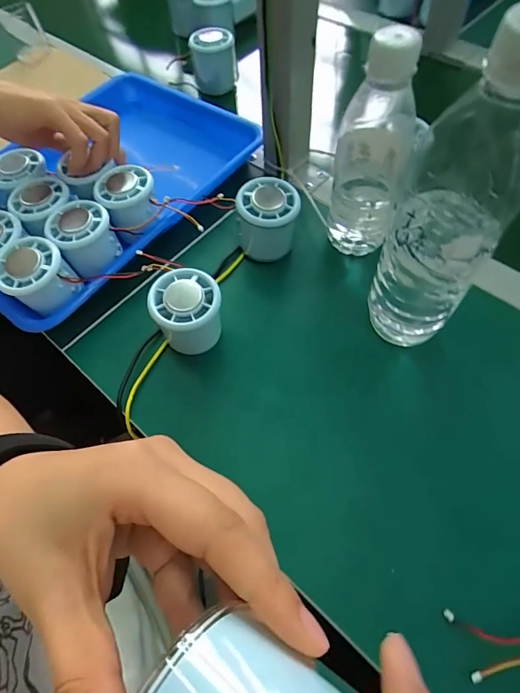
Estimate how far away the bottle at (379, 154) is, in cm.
32.6
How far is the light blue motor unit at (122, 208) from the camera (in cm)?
38.3
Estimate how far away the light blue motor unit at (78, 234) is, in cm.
37.1
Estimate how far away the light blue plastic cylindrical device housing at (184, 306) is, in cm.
33.3
